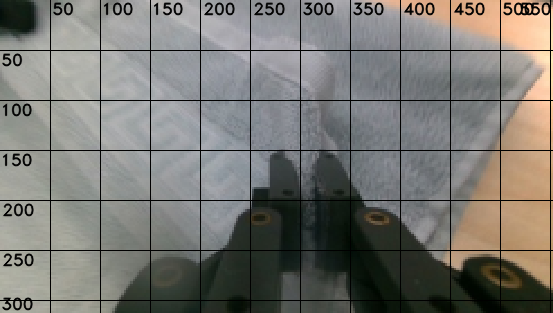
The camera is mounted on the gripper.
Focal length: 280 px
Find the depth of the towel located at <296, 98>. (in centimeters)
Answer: 10.4
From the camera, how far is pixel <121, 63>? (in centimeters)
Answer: 19.2
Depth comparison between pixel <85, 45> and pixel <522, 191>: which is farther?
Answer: pixel <85, 45>
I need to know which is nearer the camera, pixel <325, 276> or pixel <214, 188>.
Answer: pixel <325, 276>
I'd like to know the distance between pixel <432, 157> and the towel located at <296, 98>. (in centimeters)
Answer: 5.5
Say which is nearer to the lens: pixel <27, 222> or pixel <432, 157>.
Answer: pixel <432, 157>
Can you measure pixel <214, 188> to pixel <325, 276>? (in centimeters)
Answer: 6.3
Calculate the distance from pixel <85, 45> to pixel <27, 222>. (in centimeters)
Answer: 13.1
